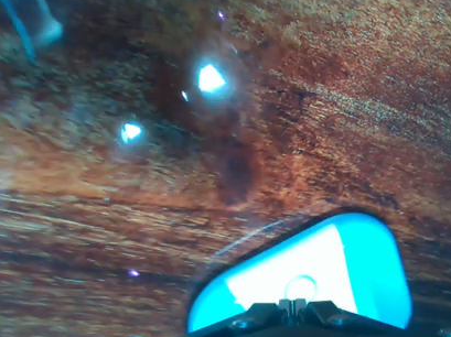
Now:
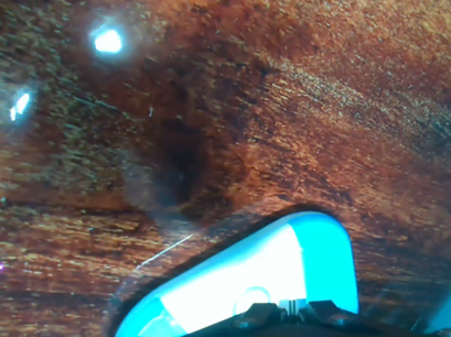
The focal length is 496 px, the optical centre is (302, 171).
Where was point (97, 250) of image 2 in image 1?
[177, 240]
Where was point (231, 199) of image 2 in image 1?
[282, 202]
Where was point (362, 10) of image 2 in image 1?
[386, 38]
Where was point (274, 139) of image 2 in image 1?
[316, 150]
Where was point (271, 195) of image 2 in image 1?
[318, 198]
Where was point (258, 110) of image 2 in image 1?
[299, 127]
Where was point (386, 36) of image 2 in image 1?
[413, 58]
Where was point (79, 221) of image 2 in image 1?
[163, 217]
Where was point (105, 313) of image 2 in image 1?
[184, 291]
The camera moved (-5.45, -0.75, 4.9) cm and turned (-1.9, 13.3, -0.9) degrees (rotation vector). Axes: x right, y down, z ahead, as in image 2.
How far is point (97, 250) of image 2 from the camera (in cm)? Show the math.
In image 1: (177, 240)
Lens distortion: small
Corrected for the turn = (177, 240) rotated by (1.9, -13.3, 0.9) degrees = (44, 226)
Parallax in x = 44 - 97 = -53 px
Pixels from centre = 44 - 302 = -258 px
Depth = (focal length * move right - pixels from centre * move ahead) / parallax = (496 * (-5.45) - (-258) * 4.9) / (-53) = (-2703.2 - (-1264.2)) / (-53) = -1439 / (-53) = 27.2 cm
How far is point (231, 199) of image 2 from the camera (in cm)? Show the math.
In image 1: (282, 202)
Lens distortion: small
Corrected for the turn = (282, 202) rotated by (1.9, -13.3, 0.9) degrees = (163, 185)
Parallax in x = 163 - 231 = -68 px
Pixels from centre = 163 - 302 = -139 px
Depth = (focal length * move right - pixels from centre * move ahead) / parallax = (496 * (-5.45) - (-139) * 4.9) / (-68) = (-2703.2 - (-681.1)) / (-68) = -2022.1 / (-68) = 29.7 cm
